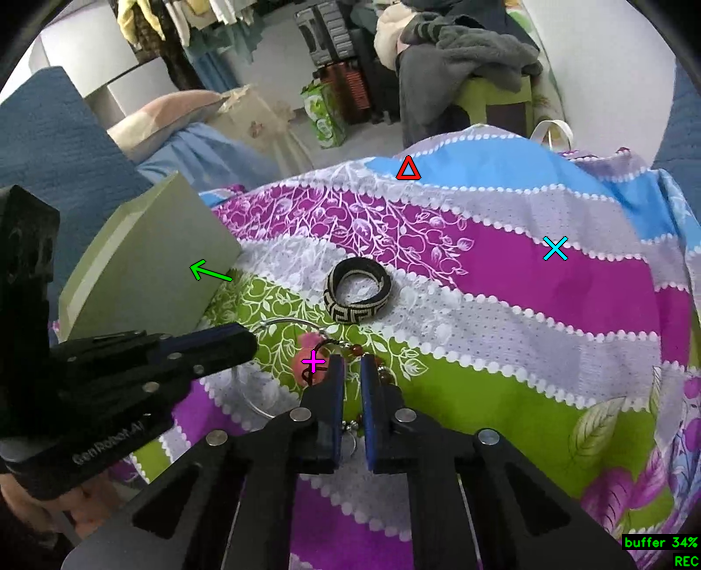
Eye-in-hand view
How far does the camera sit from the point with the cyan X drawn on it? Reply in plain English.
15.8 cm or so.
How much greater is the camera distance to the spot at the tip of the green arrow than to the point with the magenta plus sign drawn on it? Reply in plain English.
5.5 cm behind.
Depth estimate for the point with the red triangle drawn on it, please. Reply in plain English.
Somewhere near 26.0 cm.
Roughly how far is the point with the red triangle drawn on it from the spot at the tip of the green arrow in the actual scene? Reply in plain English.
Roughly 23.7 cm in a straight line.
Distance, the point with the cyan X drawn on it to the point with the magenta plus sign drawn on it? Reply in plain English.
Estimated: 19.3 cm.
